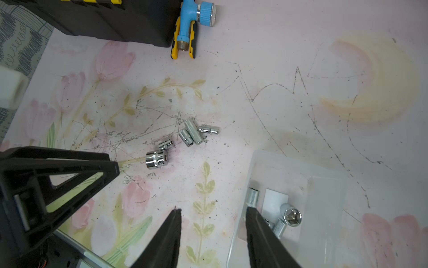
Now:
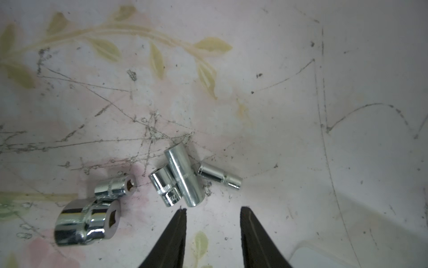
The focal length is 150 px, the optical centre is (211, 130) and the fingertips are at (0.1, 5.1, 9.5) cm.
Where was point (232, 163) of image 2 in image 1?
[214, 124]
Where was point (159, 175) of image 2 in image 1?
[183, 133]
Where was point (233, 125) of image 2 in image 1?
[211, 108]
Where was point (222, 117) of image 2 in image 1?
[206, 106]
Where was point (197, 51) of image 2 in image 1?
[193, 85]
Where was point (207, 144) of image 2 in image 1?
[202, 119]
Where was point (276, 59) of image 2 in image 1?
[223, 80]
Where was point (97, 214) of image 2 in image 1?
[160, 154]
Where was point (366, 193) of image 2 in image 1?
[280, 124]
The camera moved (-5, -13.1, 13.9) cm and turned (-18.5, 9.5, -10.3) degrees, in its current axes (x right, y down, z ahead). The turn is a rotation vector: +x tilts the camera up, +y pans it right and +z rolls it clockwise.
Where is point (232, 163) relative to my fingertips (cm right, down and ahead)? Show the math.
Match in image 1: (214, 124)
Lens distortion: small
Without the rotation = (214, 124) rotated by (18.5, -9.5, 10.3) degrees = (194, 71)
Parallax in y = 71 - 163 = -92 px
Pixels from centre = 71 - 130 = -59 px
Depth = (focal length · move down - pixels from centre · move ahead) / parallax = (150 · (-13.1) - (-59) · 13.9) / (-92) = (-1965 - (-820.1)) / (-92) = -1144.9 / (-92) = 12.4 cm
Right of the camera ≈ 1.7 cm
Down from the camera ≈ 2.5 cm
From the fingertips = (right, down, depth) - fingertips = (1.7, 2.5, 12.4) - (0.1, 5.1, 9.5) = (1.6, -2.6, 2.9) cm
Between the fingers? no
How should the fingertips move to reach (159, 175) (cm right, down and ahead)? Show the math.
Match in image 1: (183, 133)
Lens distortion: small
Without the rotation = (183, 133) rotated by (18.5, -9.5, 10.3) degrees = (158, 74)
Parallax in y = 74 - 175 = -101 px
Pixels from centre = 74 - 130 = -56 px
Depth = (focal length · move down - pixels from centre · move ahead) / parallax = (150 · (-13.1) - (-56) · 13.9) / (-101) = (-1965 - (-778.4)) / (-101) = -1186.6 / (-101) = 11.7 cm
Right of the camera ≈ -4.1 cm
Down from the camera ≈ 3.3 cm
From the fingertips = (right, down, depth) - fingertips = (-4.1, 3.3, 11.7) - (0.1, 5.1, 9.5) = (-4.2, -1.8, 2.2) cm
Between the fingers? no
